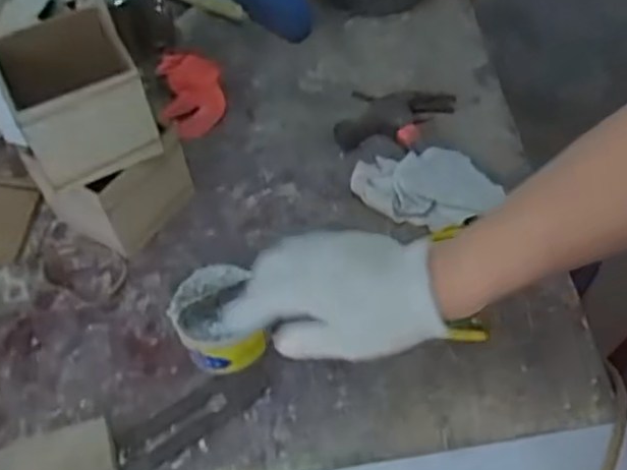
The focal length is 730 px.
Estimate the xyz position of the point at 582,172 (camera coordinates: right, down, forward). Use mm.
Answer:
(163, -38, 428)

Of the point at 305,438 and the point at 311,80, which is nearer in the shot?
the point at 305,438

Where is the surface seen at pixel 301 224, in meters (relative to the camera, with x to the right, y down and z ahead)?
(-0.010, -0.011, 0.729)

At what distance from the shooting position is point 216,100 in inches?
32.05

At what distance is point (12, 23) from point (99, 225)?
0.691ft

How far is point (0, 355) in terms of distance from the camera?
679mm

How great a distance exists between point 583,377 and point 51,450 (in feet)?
1.45

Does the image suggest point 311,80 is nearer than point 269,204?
No

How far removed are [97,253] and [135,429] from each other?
0.631ft

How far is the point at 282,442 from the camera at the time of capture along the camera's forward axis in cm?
61.2

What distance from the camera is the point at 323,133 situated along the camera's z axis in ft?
2.60

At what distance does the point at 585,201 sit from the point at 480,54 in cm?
45.3

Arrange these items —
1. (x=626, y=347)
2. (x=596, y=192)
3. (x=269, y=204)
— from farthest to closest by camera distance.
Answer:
1. (x=626, y=347)
2. (x=269, y=204)
3. (x=596, y=192)

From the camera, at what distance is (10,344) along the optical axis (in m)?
0.68

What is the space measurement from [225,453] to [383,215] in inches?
10.54

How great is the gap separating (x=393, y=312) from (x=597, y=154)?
0.17m

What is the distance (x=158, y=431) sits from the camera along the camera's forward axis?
62.6 centimetres

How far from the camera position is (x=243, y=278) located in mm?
643

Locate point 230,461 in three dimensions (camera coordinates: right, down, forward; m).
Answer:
(-0.066, 0.184, 0.606)

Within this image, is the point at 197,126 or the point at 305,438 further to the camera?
the point at 197,126

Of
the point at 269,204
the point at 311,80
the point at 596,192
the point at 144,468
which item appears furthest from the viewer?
the point at 311,80

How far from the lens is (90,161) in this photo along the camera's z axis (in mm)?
638

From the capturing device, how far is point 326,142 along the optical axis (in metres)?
0.78
